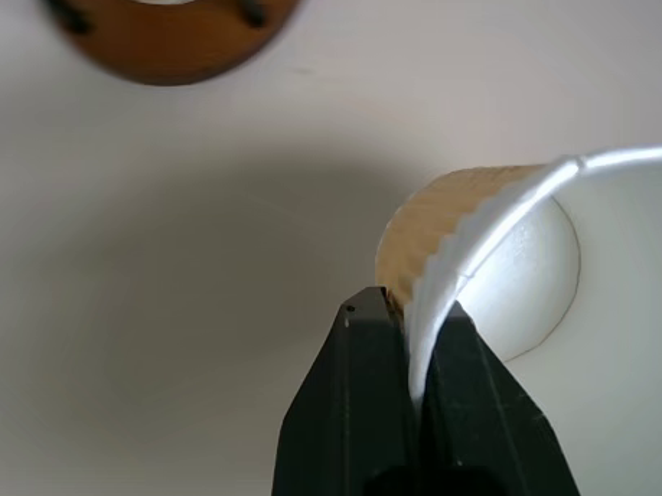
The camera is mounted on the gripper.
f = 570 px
Question: Compute the depth of the spot at pixel 495,219 in camera coordinates. Give it in centimetres. Digits only.
Answer: 6.7

Question: Compute the depth of the spot at pixel 547,338 in camera coordinates. Give it in centimetres. Digits only.
Answer: 16.2

Question: Compute the depth of the spot at pixel 377,46 in camera coordinates. Give it in centimetres. Digits only.
Answer: 22.5

Question: Compute the depth of the spot at pixel 440,54 in camera coordinates. Give it in centimetres. Digits only.
Answer: 22.5

Question: Compute the depth of the spot at pixel 521,418 in camera coordinates. Give it in centimetres. Digits only.
Answer: 6.2

Question: Compute the depth of the spot at pixel 375,41 in camera coordinates. Give it in centimetres. Digits only.
Answer: 22.6

Question: Camera distance of the spot at pixel 165,41, in centimetres? Digits only.
Answer: 21.9

Question: how far apart the spot at pixel 521,418 and the spot at pixel 495,219
Give it in centimetres. Digits only.
Answer: 2.3

